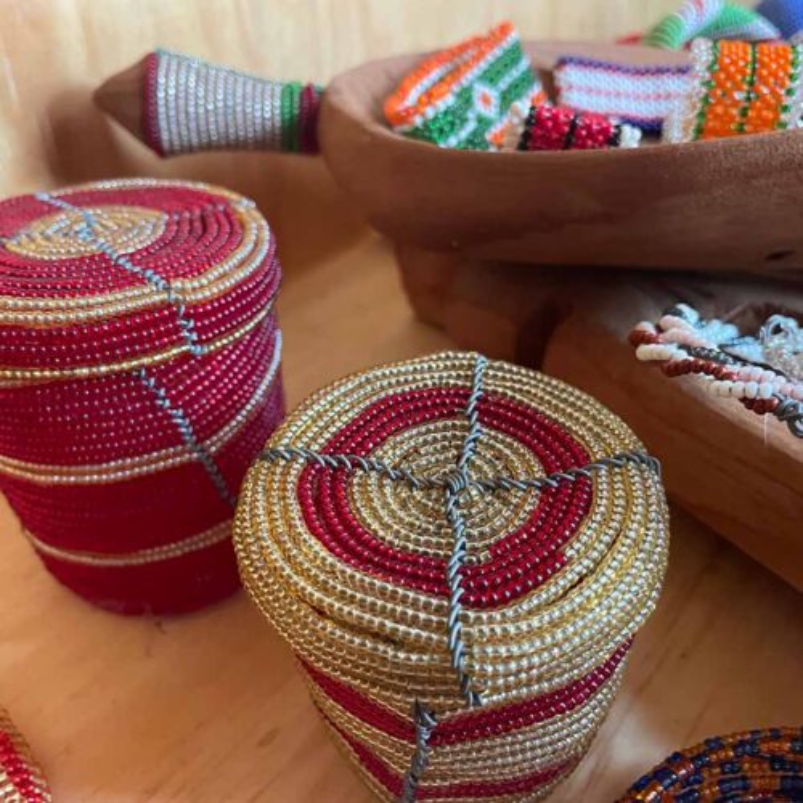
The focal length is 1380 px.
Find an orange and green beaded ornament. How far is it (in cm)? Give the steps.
Pixel: (466, 92)
Edge pixels: (392, 127), (529, 61)
Size in pixels = √((529 − 392)² + (127 − 61)²) = 152 px
Actual size ≈ 4.4 cm
Distance from the camera = focal length × actual size / size in pixels = 1380 × 4.4 / 152 = 39.9 cm
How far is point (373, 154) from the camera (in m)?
0.370
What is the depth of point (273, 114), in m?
0.398
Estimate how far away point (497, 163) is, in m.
0.348
